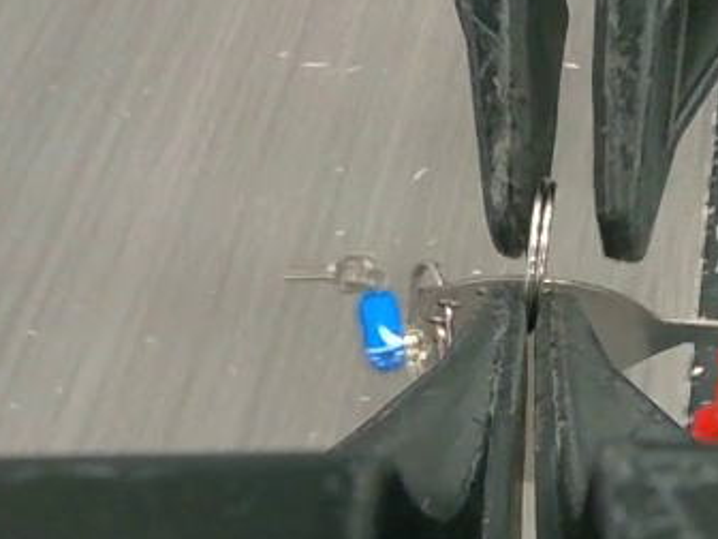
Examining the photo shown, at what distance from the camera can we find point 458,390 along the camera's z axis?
10.1 centimetres

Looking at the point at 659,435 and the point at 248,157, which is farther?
the point at 248,157

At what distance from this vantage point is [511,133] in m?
0.133

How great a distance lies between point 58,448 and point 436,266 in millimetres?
224

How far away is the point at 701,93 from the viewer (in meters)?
0.155

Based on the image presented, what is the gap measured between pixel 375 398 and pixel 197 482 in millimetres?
482

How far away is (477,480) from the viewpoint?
0.248ft

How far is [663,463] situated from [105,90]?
2.125 ft

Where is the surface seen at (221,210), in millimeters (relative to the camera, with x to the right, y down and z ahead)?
(-80, -37, 586)

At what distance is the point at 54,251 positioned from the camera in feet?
1.959

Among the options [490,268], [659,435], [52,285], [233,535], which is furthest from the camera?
[52,285]

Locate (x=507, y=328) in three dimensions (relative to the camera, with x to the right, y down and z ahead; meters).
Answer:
(0.020, 0.008, 0.122)

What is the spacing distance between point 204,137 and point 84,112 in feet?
0.283

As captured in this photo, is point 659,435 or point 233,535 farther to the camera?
point 659,435

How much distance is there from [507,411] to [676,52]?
0.218ft

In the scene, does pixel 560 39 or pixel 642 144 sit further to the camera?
pixel 560 39

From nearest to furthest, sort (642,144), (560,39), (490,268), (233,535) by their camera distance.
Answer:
(233,535) < (642,144) < (560,39) < (490,268)

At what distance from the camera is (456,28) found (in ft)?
2.014

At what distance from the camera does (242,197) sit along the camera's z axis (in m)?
0.587

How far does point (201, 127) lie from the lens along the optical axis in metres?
0.617

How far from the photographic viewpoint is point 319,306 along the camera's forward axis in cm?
54.5

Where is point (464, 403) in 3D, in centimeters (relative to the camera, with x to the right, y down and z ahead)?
(1.1, 1.4, 9.7)

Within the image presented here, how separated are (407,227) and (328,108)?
10.5cm
